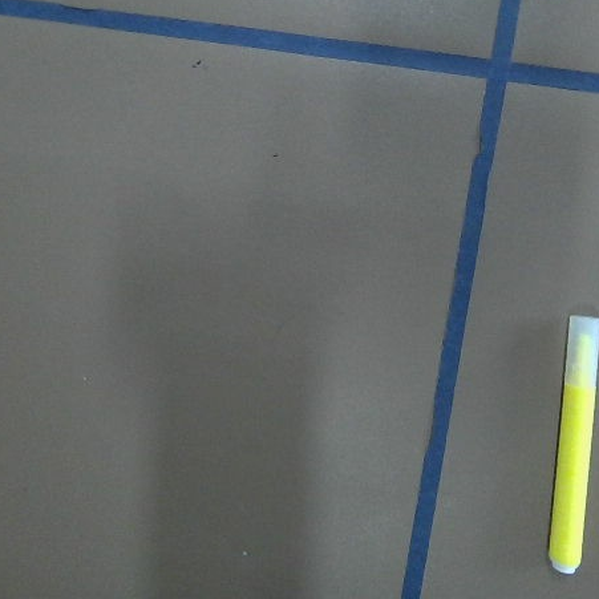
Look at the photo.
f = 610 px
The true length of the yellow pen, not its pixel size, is 13.7 centimeters.
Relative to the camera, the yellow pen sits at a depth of 32.0 centimeters.
